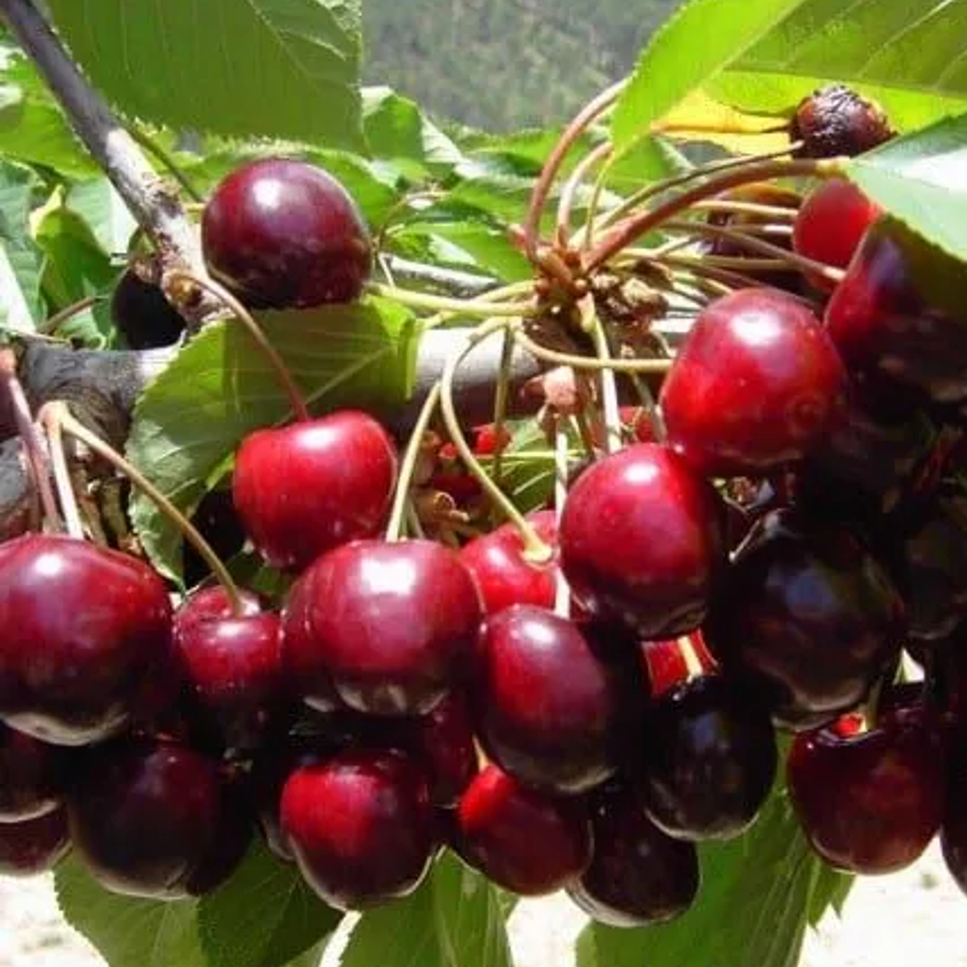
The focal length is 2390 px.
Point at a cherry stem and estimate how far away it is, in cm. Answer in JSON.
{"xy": [157, 502], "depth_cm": 32.4}
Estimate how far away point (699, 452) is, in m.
0.288
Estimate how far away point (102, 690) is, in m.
0.299
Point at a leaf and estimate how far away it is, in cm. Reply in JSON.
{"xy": [907, 21], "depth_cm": 31.0}
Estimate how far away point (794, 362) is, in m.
0.281
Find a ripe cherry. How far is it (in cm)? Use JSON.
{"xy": [642, 543], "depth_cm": 28.4}
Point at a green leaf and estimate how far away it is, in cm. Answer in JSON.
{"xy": [256, 398], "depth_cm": 33.2}
